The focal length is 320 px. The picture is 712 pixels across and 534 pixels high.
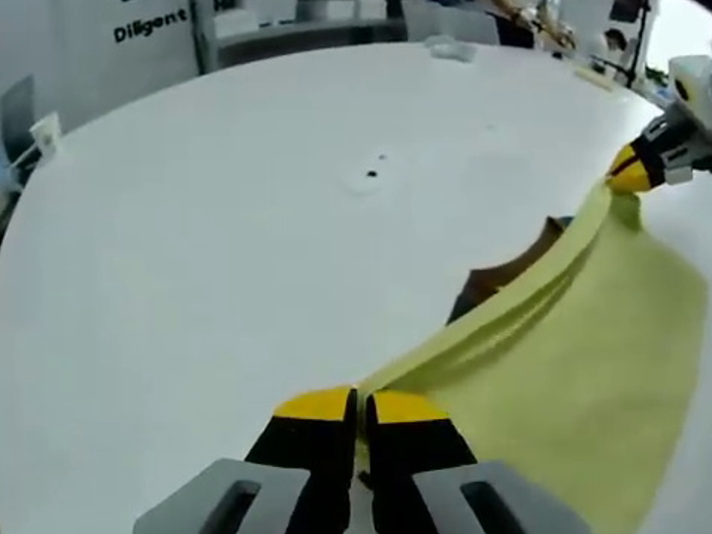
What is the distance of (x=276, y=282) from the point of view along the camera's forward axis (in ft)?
0.69

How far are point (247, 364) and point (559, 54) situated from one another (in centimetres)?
191.6

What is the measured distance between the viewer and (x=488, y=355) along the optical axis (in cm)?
16.2

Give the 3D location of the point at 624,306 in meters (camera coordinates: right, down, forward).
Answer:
(0.207, 0.035, 0.179)

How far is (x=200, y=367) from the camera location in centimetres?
16.7

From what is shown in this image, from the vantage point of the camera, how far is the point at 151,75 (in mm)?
1544

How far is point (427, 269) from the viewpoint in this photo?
221mm

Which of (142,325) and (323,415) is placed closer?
(323,415)

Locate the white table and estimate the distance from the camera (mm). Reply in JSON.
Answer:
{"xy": [209, 246], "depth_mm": 231}

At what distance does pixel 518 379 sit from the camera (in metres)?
0.15

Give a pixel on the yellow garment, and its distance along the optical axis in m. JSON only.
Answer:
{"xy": [582, 358], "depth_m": 0.158}

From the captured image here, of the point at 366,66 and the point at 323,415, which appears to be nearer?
the point at 323,415

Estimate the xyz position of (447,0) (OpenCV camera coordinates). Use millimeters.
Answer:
(951, -2792, 2361)

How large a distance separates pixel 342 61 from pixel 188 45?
1.82 meters

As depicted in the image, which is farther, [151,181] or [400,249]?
[151,181]

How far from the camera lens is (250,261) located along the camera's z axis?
222 mm

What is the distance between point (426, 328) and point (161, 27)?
2.40 m

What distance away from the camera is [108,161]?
13.09 inches

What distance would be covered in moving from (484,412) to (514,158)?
30.8cm
